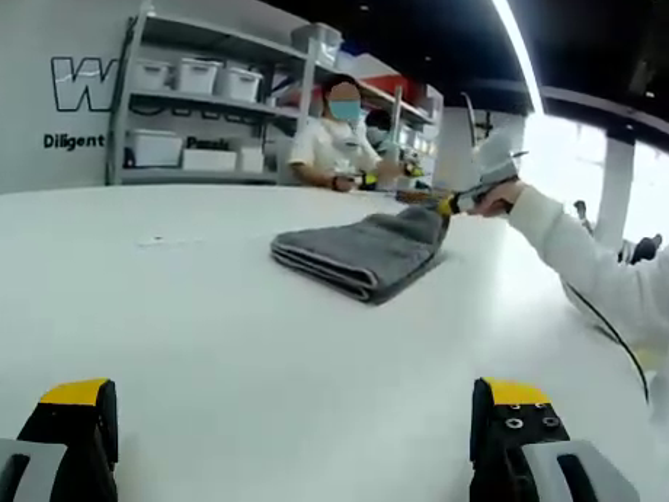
Out of point (x=469, y=242) and point (x=426, y=459), which is closer in? Answer: point (x=426, y=459)
How far back from the lens is the table located at (x=256, y=380)? (in cm) No need to be exact. Digits only. Answer: 17
Of the two, point (x=250, y=472) and point (x=137, y=166), which is closest to the camera? Answer: point (x=250, y=472)
How far does point (x=170, y=101) lie from the point of view of this shot? (in cm) No need to be exact. Digits only. Answer: 210
I'd like the distance from the camera to point (x=53, y=197). (in cm) No need to be exact. Digits only. Answer: 53
Tell me the distance between the camera and point (x=287, y=415). (in cm) No need to be exact. Digits only. Answer: 15
